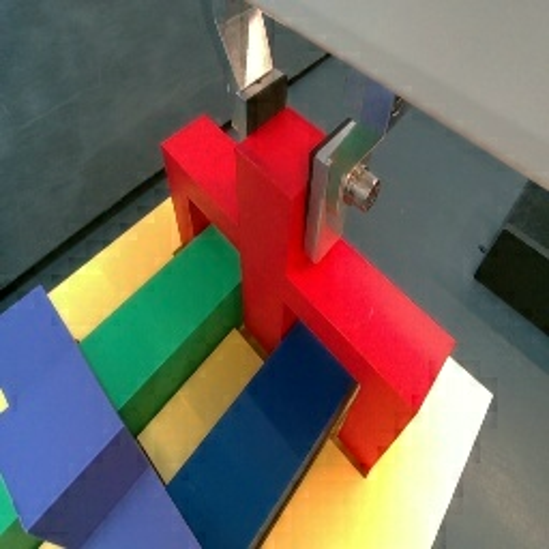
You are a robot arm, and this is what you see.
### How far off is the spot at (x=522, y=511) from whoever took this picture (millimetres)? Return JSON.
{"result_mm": 213}

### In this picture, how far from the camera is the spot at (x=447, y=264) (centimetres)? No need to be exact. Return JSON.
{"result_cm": 30}

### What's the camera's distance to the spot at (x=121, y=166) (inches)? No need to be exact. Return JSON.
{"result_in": 12}

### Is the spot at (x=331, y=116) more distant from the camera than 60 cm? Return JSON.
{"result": false}

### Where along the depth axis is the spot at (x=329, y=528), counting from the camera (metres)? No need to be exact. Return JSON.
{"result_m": 0.16}

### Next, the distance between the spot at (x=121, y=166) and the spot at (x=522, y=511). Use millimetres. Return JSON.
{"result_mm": 371}

